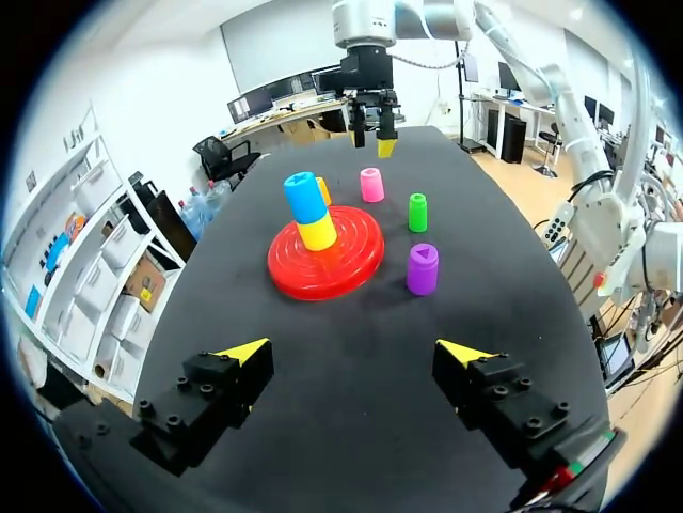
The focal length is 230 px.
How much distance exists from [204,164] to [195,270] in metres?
2.28

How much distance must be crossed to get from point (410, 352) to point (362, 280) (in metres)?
0.11

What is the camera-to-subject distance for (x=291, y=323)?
25.5 centimetres

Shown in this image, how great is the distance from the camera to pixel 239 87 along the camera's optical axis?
2388 mm

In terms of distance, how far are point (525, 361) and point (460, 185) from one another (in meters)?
0.35

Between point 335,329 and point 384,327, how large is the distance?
0.177 ft

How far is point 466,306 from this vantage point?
8.91 inches

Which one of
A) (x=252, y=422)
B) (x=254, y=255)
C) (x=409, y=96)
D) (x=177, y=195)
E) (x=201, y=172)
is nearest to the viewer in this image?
(x=252, y=422)

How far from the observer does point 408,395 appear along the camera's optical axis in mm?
176

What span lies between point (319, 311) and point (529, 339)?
0.813 ft

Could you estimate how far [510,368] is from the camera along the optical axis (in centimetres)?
6.3

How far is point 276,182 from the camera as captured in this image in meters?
0.56

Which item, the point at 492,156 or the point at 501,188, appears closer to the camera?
the point at 501,188

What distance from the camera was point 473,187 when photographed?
1.259 feet

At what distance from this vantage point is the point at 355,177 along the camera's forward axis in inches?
18.77

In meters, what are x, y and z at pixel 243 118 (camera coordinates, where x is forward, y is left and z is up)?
(2.582, 1.619, 2.142)

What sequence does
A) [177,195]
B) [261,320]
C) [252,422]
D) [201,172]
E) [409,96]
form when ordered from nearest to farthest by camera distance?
[252,422] → [261,320] → [177,195] → [201,172] → [409,96]

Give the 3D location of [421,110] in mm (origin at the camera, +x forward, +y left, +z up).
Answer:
(2589, -987, 2156)

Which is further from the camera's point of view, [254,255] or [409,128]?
[409,128]

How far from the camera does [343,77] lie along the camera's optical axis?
0.24m

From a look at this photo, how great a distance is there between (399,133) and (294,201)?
599 mm

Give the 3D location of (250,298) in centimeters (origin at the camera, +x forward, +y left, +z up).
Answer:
(29.4, 14.5, -5.3)

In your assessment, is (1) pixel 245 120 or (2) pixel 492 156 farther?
(1) pixel 245 120
